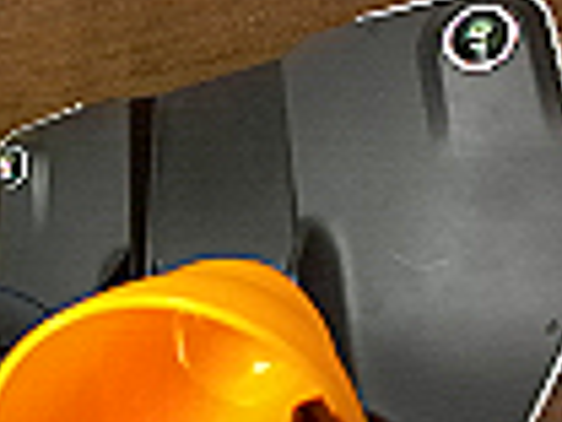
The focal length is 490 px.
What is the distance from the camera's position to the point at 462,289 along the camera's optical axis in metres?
0.396

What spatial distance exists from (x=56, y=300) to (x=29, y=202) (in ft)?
0.438

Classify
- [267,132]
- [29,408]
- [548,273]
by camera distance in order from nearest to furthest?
[29,408] → [548,273] → [267,132]

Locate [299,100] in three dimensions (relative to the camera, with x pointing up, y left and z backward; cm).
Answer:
(10.8, -1.8, -47.4)

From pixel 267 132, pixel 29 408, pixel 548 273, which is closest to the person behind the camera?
pixel 29 408

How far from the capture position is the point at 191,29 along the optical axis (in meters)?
0.731

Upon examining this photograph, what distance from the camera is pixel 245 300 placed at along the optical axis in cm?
12.6

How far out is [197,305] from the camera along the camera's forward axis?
11.2cm

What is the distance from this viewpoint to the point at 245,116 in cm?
54.5

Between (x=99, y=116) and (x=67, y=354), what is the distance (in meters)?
0.493

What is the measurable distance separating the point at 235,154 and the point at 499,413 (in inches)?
13.54

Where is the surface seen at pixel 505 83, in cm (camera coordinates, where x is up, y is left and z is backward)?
(10.4, -18.3, -40.7)

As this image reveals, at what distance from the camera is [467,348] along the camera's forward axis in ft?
1.269

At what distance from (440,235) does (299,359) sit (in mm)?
321

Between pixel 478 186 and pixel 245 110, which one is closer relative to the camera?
pixel 478 186

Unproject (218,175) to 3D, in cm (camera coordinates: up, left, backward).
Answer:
(3.9, 6.9, -53.8)

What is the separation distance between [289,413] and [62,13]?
0.935 metres

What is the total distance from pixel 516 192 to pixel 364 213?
119 millimetres

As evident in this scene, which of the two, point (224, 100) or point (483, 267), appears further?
point (224, 100)

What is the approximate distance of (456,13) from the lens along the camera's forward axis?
1.401 feet

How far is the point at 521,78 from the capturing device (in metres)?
0.403

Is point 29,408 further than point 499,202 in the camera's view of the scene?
No

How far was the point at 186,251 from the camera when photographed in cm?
53.1
